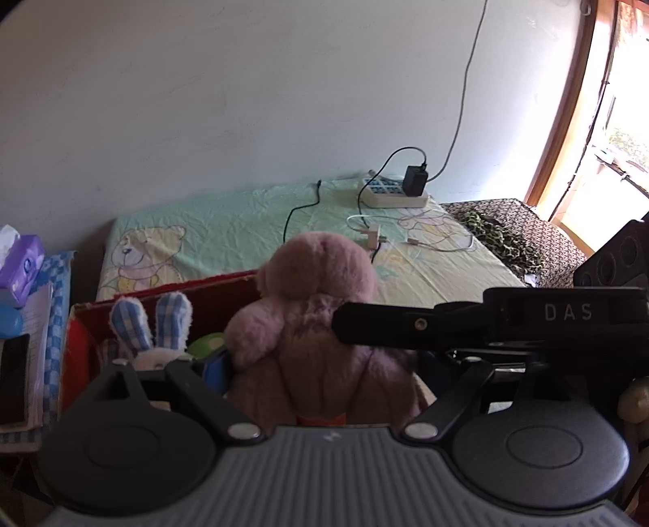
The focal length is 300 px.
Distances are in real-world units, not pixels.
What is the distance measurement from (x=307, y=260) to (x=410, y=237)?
489 millimetres

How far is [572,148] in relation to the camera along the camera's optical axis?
3.541ft

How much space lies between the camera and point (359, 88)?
602mm

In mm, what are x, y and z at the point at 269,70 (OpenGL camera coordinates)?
(-128, 393, -493)

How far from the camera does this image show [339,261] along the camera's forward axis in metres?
0.137

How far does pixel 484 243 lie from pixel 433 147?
32.3cm

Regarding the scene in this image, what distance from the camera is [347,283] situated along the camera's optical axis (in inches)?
5.41

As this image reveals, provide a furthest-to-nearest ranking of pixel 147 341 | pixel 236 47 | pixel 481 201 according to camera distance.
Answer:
pixel 481 201, pixel 236 47, pixel 147 341

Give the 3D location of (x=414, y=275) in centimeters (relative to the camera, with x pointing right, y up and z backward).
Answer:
(13.7, -1.0, -50.9)

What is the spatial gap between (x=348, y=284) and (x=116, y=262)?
1.582 feet

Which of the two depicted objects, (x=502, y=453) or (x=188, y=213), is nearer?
(x=502, y=453)

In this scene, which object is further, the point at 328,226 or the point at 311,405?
the point at 328,226

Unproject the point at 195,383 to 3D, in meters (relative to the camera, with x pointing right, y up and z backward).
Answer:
(-0.041, -0.033, -0.077)

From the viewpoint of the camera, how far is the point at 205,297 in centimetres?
26.5

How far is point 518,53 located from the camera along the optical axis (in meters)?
0.675

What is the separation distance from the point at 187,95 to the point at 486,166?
3.304 feet

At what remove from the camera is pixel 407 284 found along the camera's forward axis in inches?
19.26

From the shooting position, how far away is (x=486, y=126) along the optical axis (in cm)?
84.9

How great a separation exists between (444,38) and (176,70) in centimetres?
64.2

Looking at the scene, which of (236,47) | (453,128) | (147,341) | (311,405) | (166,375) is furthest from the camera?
(453,128)

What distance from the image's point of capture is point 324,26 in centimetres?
46.5

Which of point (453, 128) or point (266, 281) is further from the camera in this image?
point (453, 128)
